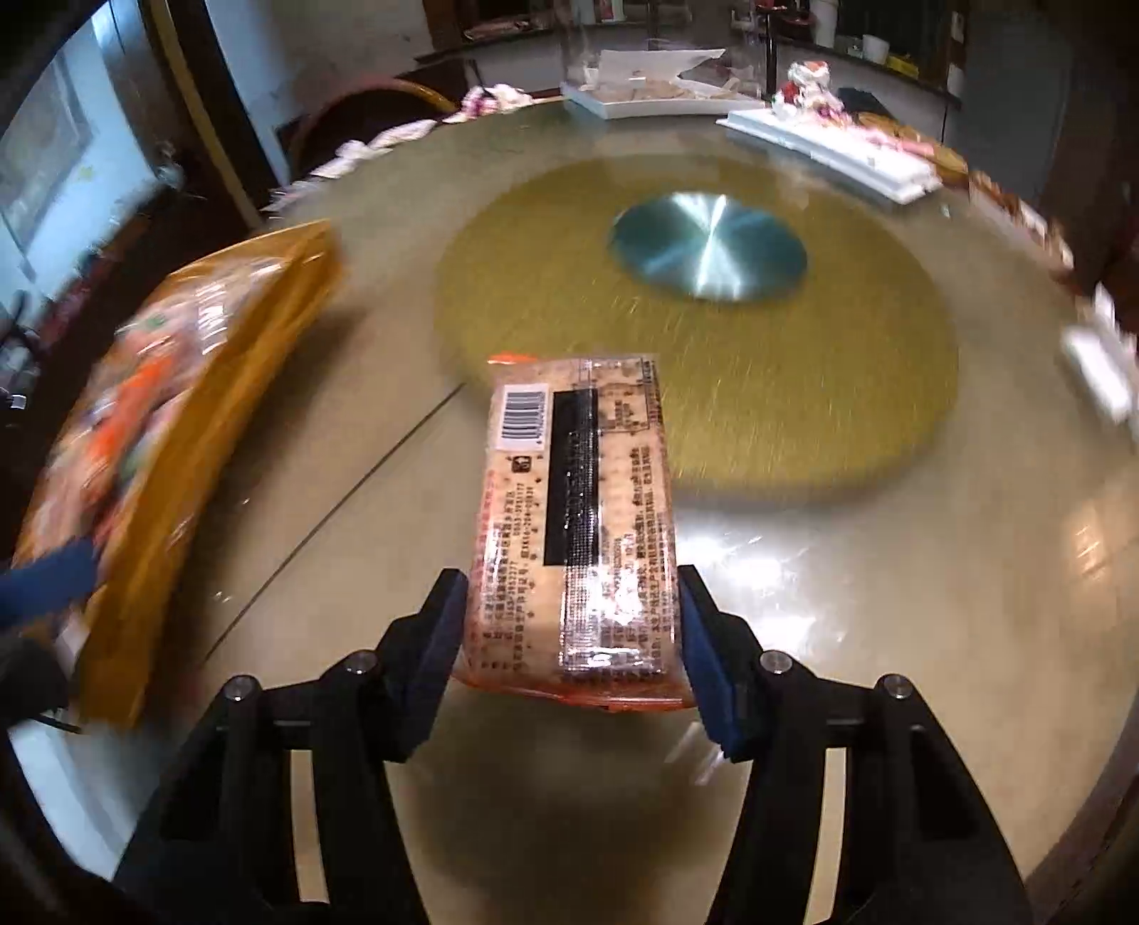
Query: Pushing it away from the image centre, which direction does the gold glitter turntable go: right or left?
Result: Right
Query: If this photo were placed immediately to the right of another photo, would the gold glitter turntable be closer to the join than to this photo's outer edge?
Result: No
